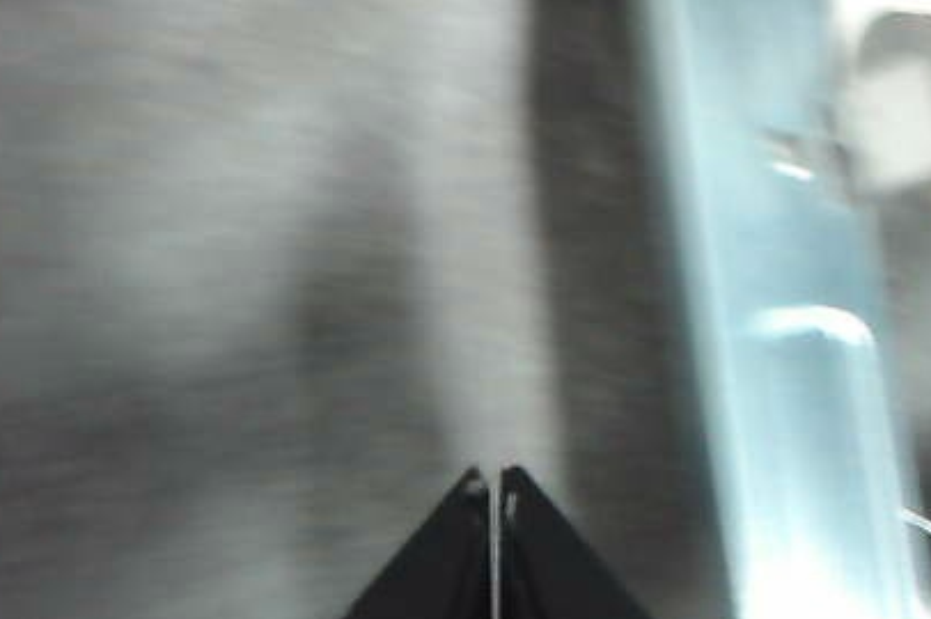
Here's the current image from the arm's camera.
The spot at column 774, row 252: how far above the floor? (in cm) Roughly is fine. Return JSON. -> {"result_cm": 4}
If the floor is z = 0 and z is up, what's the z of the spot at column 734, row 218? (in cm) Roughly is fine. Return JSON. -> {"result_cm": 4}
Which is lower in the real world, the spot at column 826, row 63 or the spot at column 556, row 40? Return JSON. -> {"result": "spot at column 556, row 40"}
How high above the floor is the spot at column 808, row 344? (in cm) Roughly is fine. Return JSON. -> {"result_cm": 4}
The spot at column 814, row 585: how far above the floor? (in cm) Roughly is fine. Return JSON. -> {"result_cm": 4}
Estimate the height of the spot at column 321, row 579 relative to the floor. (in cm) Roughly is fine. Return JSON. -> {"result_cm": 0}
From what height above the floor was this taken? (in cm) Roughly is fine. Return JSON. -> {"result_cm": 14}
